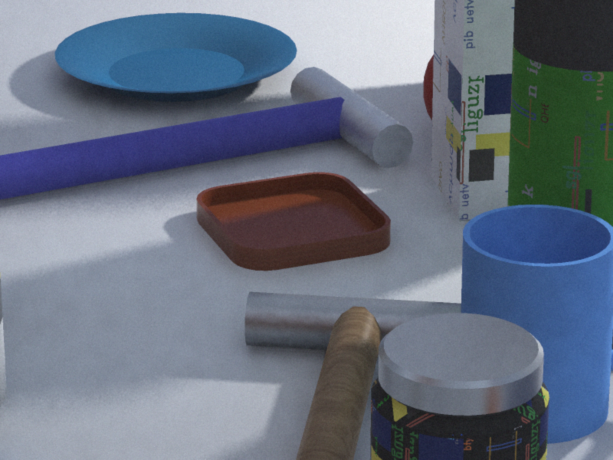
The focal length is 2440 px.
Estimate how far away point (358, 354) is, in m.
1.142
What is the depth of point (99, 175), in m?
1.387
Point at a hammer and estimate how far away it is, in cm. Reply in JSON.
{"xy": [216, 140], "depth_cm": 141.2}
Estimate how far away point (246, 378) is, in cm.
117.3
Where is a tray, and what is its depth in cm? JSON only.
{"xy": [293, 221], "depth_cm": 134.0}
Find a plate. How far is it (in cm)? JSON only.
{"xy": [175, 55], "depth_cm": 158.8}
